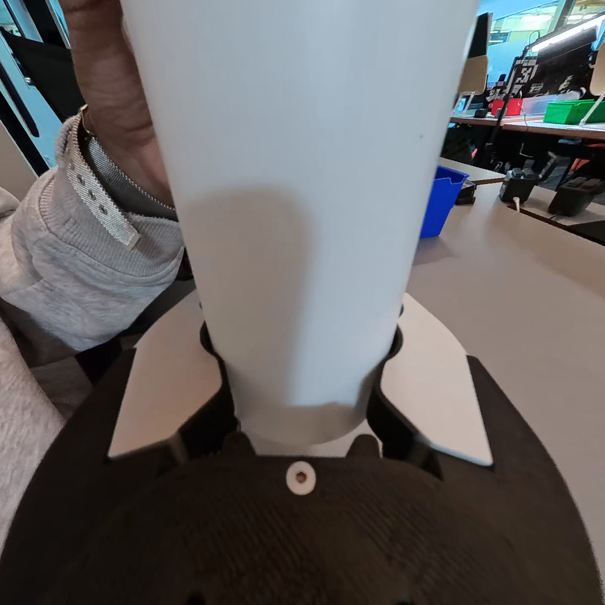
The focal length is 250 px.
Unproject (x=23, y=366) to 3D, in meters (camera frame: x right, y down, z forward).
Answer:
(-0.208, 0.048, 0.189)

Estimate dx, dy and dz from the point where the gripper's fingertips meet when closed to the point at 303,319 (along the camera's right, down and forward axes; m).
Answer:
(0.001, 0.011, -0.082)

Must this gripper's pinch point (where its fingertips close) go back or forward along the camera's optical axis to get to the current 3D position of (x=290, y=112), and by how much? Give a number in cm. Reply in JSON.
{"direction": "back", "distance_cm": 10.5}

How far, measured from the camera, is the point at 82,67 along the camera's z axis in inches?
3.94

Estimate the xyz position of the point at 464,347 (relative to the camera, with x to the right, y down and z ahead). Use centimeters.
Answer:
(16.9, 4.7, 26.5)

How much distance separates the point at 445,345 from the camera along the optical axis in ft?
0.30

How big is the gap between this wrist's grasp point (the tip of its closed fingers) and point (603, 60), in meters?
2.26

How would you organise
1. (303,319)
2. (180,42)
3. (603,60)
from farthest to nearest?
(603,60), (303,319), (180,42)

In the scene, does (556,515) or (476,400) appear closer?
(556,515)

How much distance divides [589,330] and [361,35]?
388mm

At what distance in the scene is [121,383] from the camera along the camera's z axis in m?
0.07

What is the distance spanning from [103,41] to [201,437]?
0.462ft

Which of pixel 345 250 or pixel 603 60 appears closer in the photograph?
pixel 345 250

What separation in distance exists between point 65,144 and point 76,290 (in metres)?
0.11

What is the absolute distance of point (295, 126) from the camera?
1.65 inches

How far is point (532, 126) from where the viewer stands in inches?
61.40

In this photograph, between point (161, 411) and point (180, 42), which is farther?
point (161, 411)

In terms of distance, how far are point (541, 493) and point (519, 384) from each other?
0.23 meters

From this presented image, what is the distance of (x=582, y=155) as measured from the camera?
56.16 inches

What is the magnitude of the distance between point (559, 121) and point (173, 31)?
98.52 inches

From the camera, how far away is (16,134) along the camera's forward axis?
47.3 centimetres

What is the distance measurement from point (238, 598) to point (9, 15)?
5.63 metres

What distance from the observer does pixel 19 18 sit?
3.08 metres

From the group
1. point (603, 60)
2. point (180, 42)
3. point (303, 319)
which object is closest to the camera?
point (180, 42)

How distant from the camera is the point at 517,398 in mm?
219

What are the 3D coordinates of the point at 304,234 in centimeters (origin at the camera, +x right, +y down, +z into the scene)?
(0.0, -1.4, 5.2)

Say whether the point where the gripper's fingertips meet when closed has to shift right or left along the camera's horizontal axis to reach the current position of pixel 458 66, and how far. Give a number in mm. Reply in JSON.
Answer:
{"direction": "right", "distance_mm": 29}
